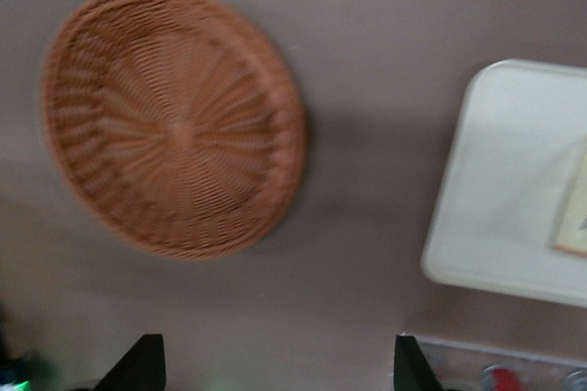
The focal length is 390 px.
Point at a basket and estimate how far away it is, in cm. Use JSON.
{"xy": [168, 120], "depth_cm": 45.4}
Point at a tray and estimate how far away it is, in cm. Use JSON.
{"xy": [500, 200], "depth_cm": 45.4}
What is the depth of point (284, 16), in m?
0.407
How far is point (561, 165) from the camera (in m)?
0.429
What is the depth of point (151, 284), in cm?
57.6
